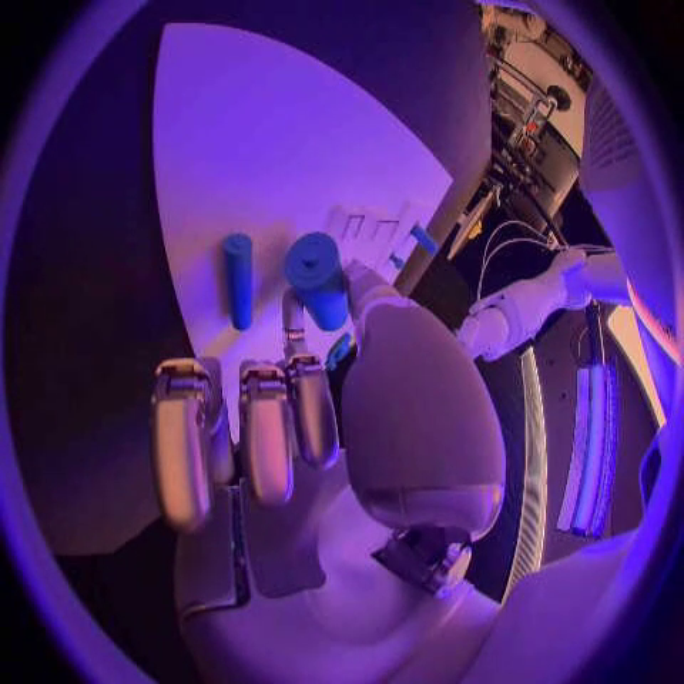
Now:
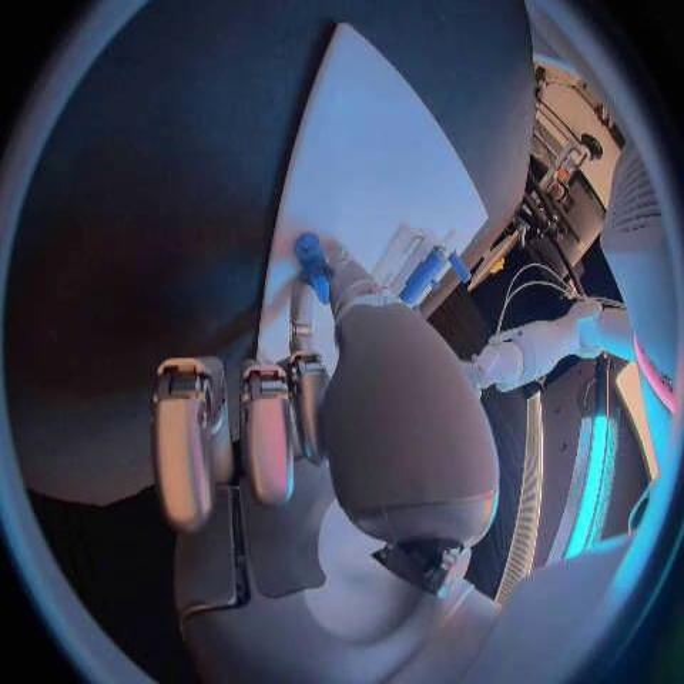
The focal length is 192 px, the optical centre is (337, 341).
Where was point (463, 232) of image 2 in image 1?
[424, 203]
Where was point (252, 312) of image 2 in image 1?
[183, 351]
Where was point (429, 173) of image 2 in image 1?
[353, 144]
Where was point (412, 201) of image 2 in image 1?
[339, 183]
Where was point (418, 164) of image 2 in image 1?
[332, 138]
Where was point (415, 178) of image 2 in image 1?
[334, 156]
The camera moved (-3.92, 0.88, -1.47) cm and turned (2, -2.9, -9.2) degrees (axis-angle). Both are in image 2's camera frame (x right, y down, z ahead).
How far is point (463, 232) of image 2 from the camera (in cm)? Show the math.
Match in image 1: (424, 203)
Lens distortion: too large to triangulate
Estimated depth ≈ 24.8 cm
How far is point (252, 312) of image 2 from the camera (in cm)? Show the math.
Match in image 1: (183, 351)
Lens distortion: too large to triangulate
Estimated depth ≈ 12.2 cm
